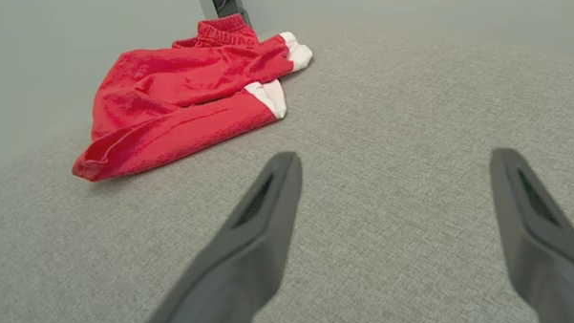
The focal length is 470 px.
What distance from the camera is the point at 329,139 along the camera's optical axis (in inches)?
14.26

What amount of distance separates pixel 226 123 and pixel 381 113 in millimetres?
129

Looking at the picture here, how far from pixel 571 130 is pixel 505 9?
1.757 feet

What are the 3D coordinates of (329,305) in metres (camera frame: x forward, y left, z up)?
(0.244, -0.022, -0.073)

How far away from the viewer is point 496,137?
0.999 ft

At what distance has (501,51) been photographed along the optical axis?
0.430 meters

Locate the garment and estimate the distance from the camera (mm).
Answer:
(179,100), 458 mm

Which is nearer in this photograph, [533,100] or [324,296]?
[324,296]

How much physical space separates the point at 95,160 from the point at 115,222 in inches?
2.17

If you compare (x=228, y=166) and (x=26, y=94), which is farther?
(x=26, y=94)

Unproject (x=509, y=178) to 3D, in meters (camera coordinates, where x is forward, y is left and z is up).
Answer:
(0.091, -0.045, -0.004)

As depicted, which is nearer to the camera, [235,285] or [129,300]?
[235,285]

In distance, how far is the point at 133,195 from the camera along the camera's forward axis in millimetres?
387

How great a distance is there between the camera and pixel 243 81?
46.0 centimetres

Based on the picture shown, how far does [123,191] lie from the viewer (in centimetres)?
39.6

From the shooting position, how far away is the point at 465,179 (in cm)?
28.0

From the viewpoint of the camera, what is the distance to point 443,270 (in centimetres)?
23.3

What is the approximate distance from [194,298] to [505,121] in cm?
30.0
